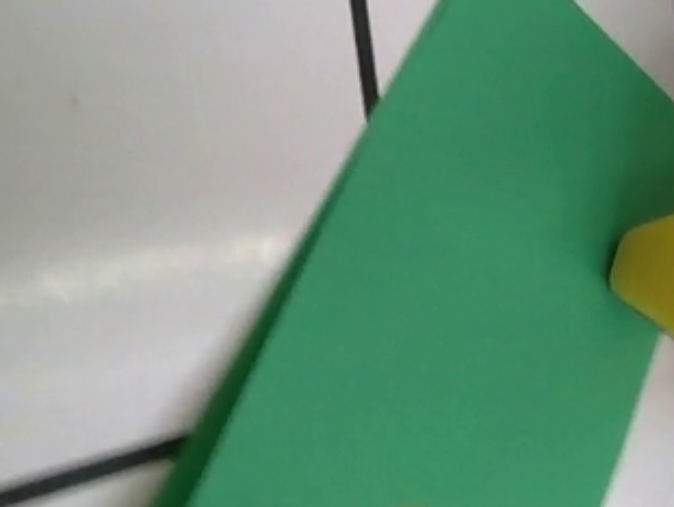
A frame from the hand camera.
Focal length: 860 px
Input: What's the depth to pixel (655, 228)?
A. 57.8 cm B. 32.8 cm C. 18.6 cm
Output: C.
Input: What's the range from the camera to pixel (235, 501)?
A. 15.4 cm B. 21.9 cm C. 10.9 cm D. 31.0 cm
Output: A.
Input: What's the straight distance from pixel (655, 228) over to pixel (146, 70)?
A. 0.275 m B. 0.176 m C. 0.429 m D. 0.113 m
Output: D.
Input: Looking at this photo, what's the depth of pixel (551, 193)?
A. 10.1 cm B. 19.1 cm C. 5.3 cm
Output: B.
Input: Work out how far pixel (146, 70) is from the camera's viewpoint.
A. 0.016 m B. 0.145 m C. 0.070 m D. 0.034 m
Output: B.
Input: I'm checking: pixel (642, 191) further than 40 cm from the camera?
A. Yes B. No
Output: B.
